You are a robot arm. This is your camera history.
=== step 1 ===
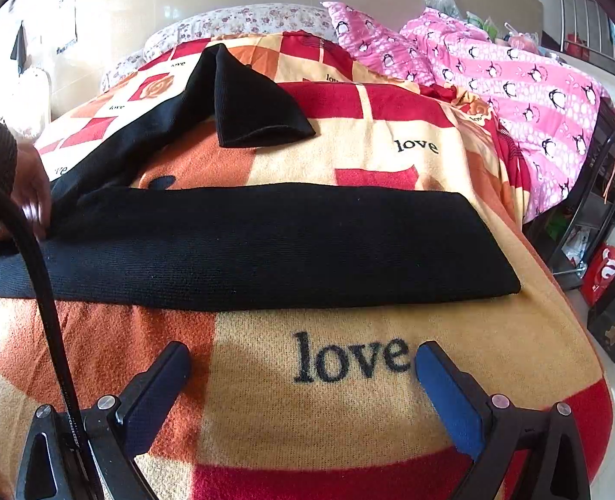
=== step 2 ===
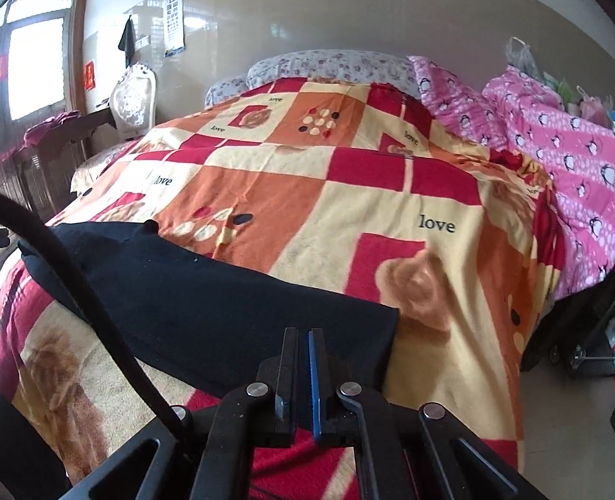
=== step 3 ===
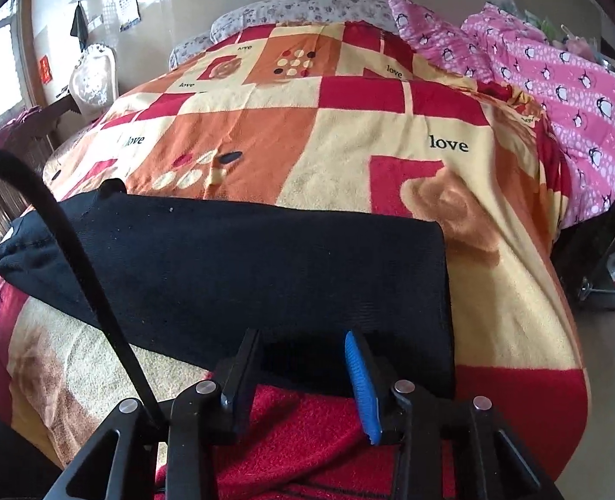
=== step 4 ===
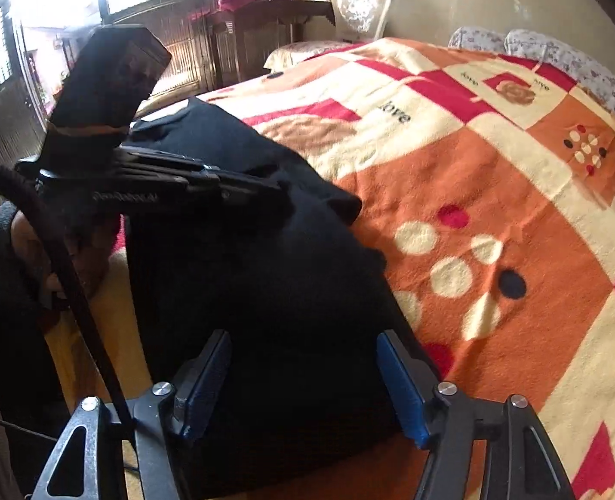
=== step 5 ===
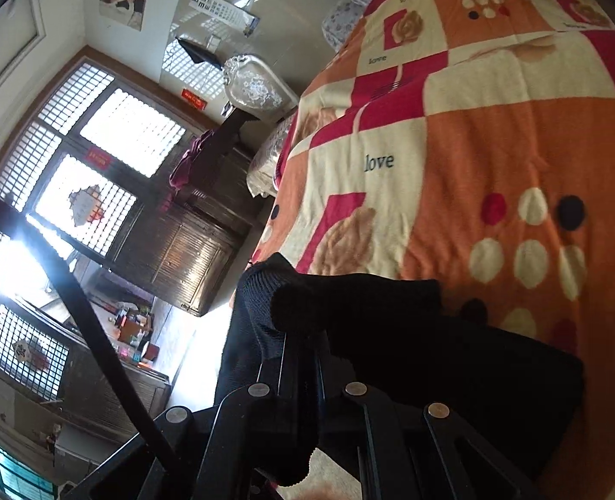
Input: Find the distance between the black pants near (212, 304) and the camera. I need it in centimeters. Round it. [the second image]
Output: Roughly 21 centimeters.
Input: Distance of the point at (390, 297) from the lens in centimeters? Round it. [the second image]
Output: I'd estimate 24 centimeters.
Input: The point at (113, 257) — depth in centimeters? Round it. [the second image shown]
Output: The depth is 26 centimeters.
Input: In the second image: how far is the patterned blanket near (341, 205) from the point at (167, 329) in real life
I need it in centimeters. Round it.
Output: roughly 29 centimeters
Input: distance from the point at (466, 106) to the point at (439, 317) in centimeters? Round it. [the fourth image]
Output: 29 centimeters
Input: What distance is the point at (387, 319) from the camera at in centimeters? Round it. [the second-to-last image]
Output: It's 12 centimeters away.
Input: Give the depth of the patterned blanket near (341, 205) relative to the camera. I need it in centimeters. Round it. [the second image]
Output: The camera is 39 centimeters from the patterned blanket near (341, 205).
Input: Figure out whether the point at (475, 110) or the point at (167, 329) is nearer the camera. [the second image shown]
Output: It's the point at (167, 329).
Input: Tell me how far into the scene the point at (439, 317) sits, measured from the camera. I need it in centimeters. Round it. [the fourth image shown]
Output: The camera is 14 centimeters from the point at (439, 317).
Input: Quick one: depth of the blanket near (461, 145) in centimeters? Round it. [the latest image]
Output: Maybe 23 centimeters.
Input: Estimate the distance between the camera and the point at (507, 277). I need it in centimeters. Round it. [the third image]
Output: Around 15 centimeters.
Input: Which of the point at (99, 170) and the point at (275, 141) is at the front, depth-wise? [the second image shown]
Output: The point at (275, 141) is the nearer one.
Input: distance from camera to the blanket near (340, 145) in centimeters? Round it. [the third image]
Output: 31 centimeters or so.
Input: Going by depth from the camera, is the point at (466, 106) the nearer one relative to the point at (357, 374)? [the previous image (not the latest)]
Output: Nope.
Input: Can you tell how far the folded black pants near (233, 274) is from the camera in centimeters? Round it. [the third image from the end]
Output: The camera is 14 centimeters from the folded black pants near (233, 274).
